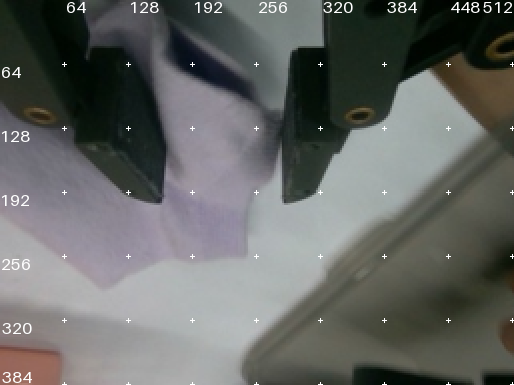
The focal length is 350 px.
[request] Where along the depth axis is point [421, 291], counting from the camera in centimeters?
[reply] 20.5
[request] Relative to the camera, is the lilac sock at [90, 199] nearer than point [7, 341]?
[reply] Yes.
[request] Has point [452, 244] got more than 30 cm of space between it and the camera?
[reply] No.
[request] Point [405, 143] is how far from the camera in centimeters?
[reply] 14.2
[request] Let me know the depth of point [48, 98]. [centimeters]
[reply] 5.9
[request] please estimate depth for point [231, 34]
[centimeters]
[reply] 10.0
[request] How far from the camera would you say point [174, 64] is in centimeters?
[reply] 8.0
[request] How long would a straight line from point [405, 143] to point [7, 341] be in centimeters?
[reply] 19.3
